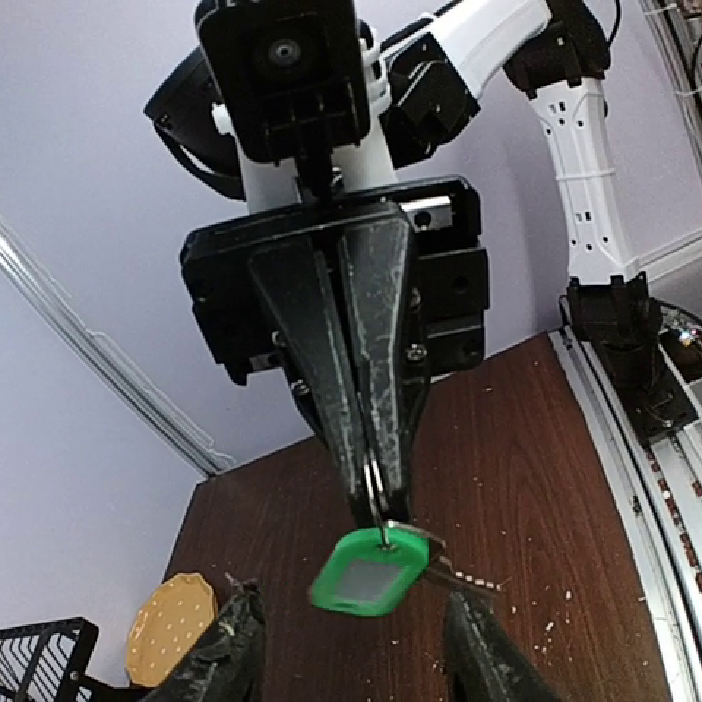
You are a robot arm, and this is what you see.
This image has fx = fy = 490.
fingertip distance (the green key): 0.013 m.
